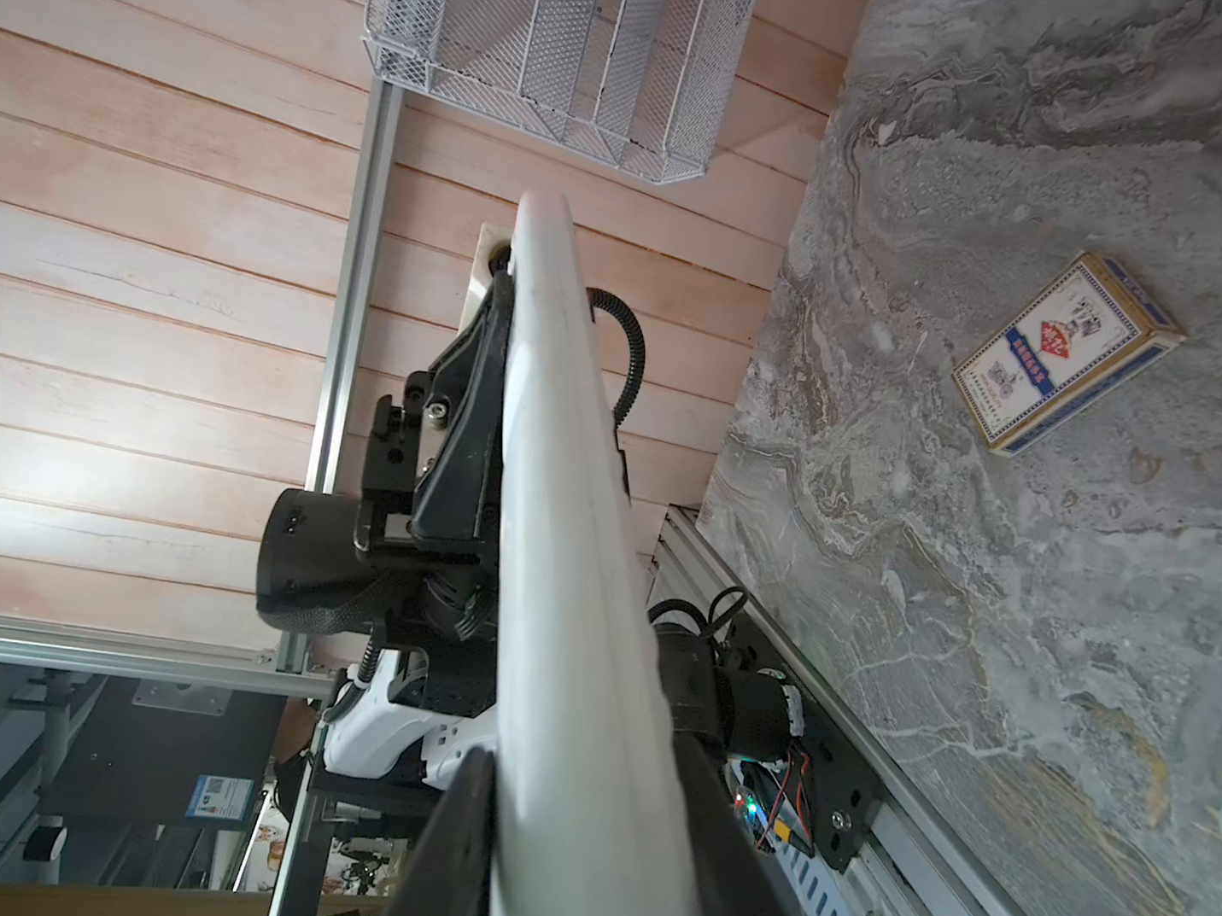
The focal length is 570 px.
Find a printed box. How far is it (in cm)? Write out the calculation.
Location: (1090, 330)
Opposite edges: (1027, 306), (1094, 400)
Span in the image = √((1094 - 1027)² + (400 - 306)²) = 115 px
True span ≈ 5.9 cm
Distance = focal length · true span / span in the image = 570 · 5.9 / 115 = 29.2 cm
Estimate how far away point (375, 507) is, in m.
0.21
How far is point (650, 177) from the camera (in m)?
0.56
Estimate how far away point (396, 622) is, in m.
0.29
